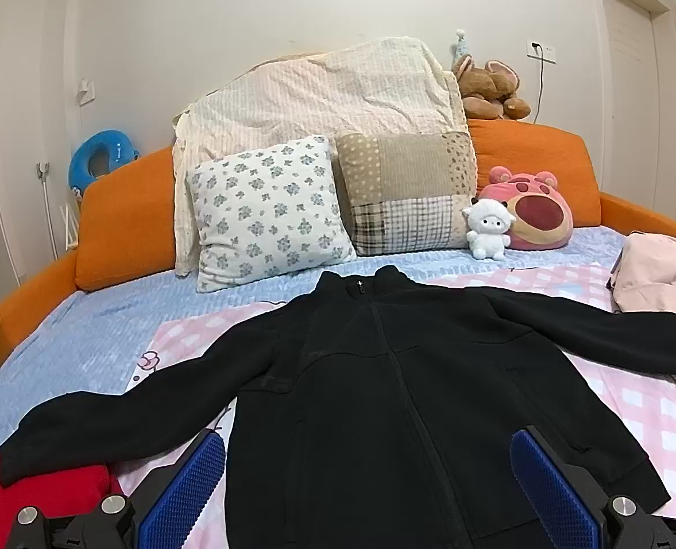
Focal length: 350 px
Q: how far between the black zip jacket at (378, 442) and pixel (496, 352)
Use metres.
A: 0.241 metres.
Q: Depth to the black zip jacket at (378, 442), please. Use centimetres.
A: 36.5 centimetres.
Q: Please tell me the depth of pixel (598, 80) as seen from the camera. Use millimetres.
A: 1277 millimetres.
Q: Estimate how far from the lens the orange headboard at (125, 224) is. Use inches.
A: 39.0 inches.
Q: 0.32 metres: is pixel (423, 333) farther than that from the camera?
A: Yes.
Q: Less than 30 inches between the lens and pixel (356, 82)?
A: No.
